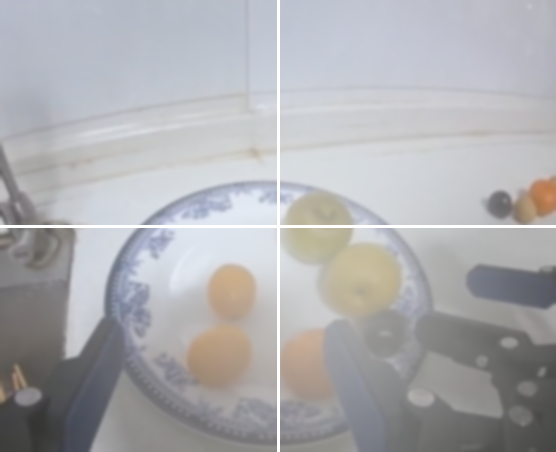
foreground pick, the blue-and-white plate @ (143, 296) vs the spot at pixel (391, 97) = The blue-and-white plate @ (143, 296).
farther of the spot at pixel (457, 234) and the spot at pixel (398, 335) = The spot at pixel (457, 234).
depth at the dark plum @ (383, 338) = 200 mm.
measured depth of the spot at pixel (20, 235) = 237 mm.
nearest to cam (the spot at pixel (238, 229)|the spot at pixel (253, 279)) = The spot at pixel (253, 279).
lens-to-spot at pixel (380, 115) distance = 411 mm.
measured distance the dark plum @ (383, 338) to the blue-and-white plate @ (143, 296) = 154 mm.
